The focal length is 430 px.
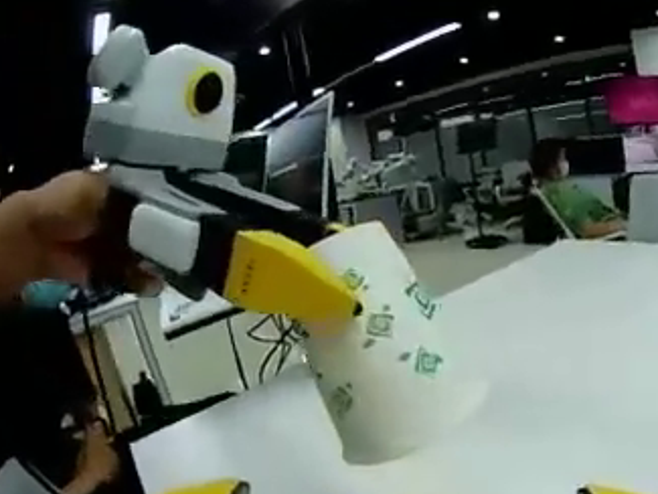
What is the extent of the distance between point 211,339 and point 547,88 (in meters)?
4.783

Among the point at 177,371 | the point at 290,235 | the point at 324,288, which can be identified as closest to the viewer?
the point at 324,288

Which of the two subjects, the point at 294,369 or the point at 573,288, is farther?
the point at 573,288

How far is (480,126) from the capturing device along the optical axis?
438.5 centimetres

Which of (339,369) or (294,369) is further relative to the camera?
(294,369)

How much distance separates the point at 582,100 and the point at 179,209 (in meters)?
5.562

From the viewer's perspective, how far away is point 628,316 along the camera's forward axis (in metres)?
0.542

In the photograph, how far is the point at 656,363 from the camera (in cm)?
39.2

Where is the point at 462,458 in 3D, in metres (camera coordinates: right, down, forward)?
(0.121, 0.200, 0.353)

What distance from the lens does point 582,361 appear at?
46.0 cm

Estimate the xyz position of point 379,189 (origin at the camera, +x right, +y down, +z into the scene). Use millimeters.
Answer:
(638, -744, 5436)

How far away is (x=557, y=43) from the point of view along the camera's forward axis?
440.3 centimetres

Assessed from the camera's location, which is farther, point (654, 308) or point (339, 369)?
point (654, 308)

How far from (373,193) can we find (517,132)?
6.515 ft

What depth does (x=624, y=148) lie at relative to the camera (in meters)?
2.424

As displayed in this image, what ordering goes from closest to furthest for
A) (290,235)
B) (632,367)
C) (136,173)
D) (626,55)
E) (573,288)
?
1. (136,173)
2. (290,235)
3. (632,367)
4. (573,288)
5. (626,55)

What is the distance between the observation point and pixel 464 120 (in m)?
5.160

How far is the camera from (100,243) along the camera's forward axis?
0.739 feet

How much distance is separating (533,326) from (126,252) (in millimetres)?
586

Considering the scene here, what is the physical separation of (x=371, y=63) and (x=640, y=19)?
3.331 meters

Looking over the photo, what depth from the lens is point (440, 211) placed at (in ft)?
17.010

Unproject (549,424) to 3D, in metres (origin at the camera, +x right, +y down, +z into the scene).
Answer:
(0.218, 0.179, 0.360)

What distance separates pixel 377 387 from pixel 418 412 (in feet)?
0.055
